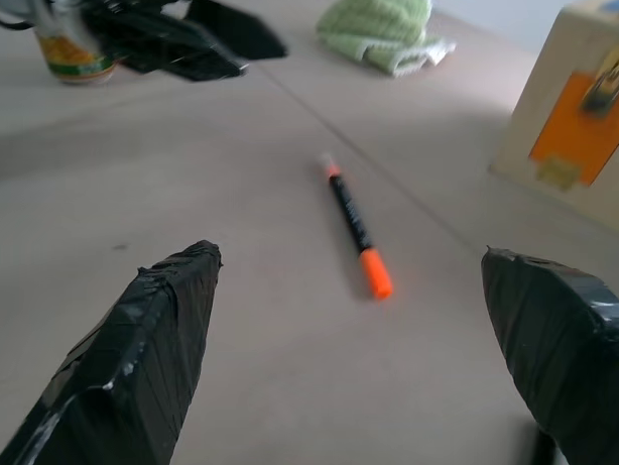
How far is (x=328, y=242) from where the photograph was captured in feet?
0.86

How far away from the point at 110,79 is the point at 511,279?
435mm

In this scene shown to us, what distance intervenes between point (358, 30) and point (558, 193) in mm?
292

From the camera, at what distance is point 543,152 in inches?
11.47

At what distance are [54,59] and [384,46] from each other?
1.099 ft

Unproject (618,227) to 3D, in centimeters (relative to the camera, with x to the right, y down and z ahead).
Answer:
(22.1, -0.4, 28.2)

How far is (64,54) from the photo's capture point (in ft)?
1.18

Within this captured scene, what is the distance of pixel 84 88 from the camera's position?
0.39 m

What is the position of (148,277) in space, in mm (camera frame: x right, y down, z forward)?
(-30, 8, 74)

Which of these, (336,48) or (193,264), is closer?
(193,264)

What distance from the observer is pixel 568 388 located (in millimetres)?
67

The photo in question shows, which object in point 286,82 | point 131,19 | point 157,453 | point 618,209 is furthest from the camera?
point 286,82

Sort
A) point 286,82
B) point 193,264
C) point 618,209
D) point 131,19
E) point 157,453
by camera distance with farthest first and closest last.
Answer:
point 286,82 > point 618,209 > point 131,19 > point 193,264 > point 157,453

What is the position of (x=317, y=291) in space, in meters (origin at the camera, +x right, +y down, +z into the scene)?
(0.005, 0.034, 0.236)

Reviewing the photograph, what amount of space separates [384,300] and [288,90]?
10.66 inches

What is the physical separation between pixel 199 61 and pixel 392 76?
0.991 ft

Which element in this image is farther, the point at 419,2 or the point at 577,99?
the point at 419,2

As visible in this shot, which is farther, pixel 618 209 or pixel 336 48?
pixel 336 48

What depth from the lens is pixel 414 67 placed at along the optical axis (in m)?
0.47

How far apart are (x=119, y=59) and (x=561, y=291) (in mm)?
254

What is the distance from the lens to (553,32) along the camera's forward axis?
25.6 centimetres

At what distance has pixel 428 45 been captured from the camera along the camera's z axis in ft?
1.51

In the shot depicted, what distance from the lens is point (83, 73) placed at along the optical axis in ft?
1.23
